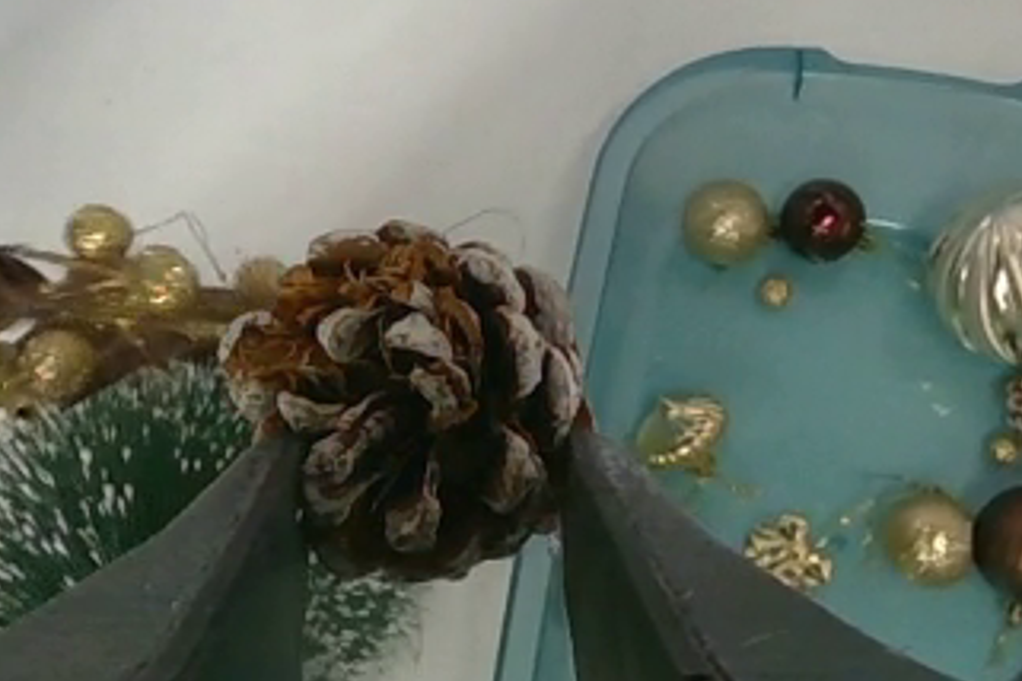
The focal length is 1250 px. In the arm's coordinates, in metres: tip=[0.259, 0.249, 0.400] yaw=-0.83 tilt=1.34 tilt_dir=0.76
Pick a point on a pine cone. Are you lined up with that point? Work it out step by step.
Pine cone: pixel (418, 354)
Going straight down, the gripper lands at: (433, 453)
Offset right in the image ≈ 0.000 m
Offset up in the image ≈ 0.008 m
Image right, in the arm's axes = (cos(yaw), sin(yaw)) = (cos(-0.83), sin(-0.83)) = (0.675, -0.738)
Image up, in the arm's axes = (-sin(yaw), cos(yaw)) = (0.738, 0.675)
Move = offset right × image right + offset up × image up = 0.000 × (0.675, -0.738) + 0.008 × (0.738, 0.675) = (0.006, 0.005) m
New position = tip + move = (0.259, 0.249) + (0.006, 0.005) = (0.265, 0.254) m
Length of the move = √(0.006² + 0.005²) = 0.008 m
Lined up (within 0.02 m)? 0.008 < 0.02, so yes
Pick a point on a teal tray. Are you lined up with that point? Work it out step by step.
Teal tray: pixel (851, 393)
Going straight down, the gripper lands at: (433, 453)
Offset right in the image ≈ 0.147 m
Offset up in the image ≈ 0.154 m
Image right, in the arm's axes = (cos(yaw), sin(yaw)) = (cos(-0.83), sin(-0.83)) = (0.675, -0.738)
Image up, in the arm's axes = (-sin(yaw), cos(yaw)) = (0.738, 0.675)
Move = offset right × image right + offset up × image up = 0.147 × (0.675, -0.738) + 0.154 × (0.738, 0.675) = (0.213, -0.005) m
New position = tip + move = (0.259, 0.249) + (0.213, -0.005) = (0.472, 0.244) m
Length of the move = √(0.213² + (-0.005)²) = 0.213 m
Lined up (within 0.02 m)? 0.213 ≥ 0.02, so no
